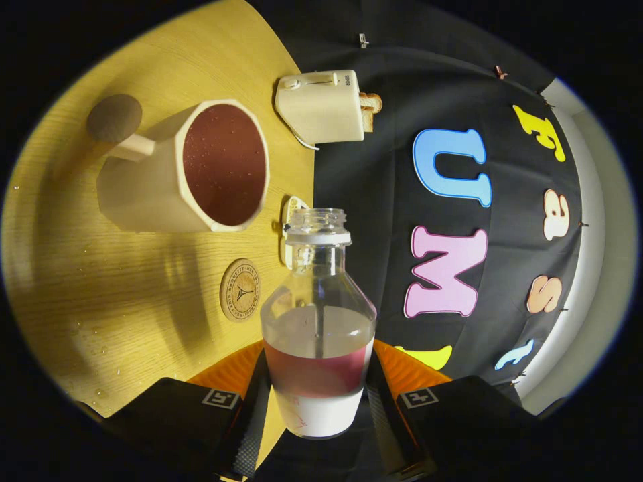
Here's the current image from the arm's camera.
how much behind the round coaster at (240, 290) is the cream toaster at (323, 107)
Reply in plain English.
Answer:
The offset in depth of the cream toaster at (323, 107) relative to the round coaster at (240, 290) is 74 millimeters.
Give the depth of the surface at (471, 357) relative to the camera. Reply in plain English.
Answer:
From where the picture was taken, the surface at (471, 357) is about 669 millimeters away.
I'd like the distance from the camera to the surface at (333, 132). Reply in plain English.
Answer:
In this image, the depth of the surface at (333, 132) is roughly 438 millimeters.
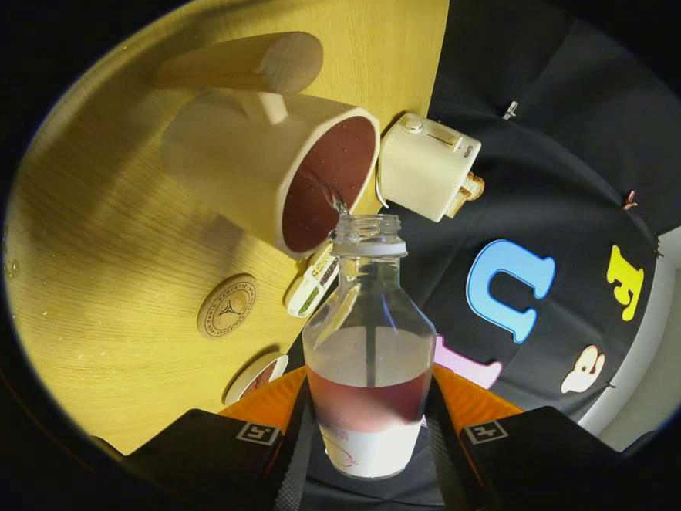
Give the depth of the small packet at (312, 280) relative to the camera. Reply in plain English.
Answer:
From where the picture was taken, the small packet at (312, 280) is about 414 millimeters away.
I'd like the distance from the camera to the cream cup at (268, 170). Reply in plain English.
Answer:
In this image, the depth of the cream cup at (268, 170) is roughly 78 millimeters.
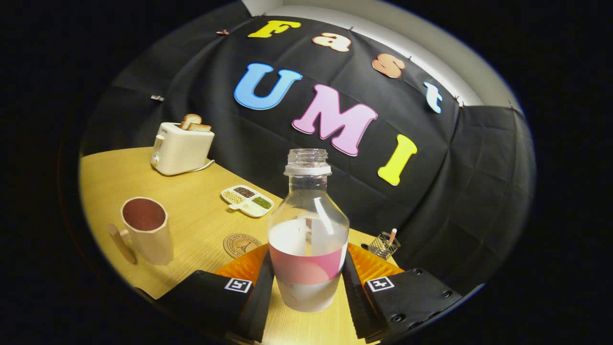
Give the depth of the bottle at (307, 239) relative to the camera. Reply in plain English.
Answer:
From where the picture was taken, the bottle at (307, 239) is about 92 millimeters away.
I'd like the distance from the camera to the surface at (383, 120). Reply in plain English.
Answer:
In this image, the depth of the surface at (383, 120) is roughly 684 millimeters.
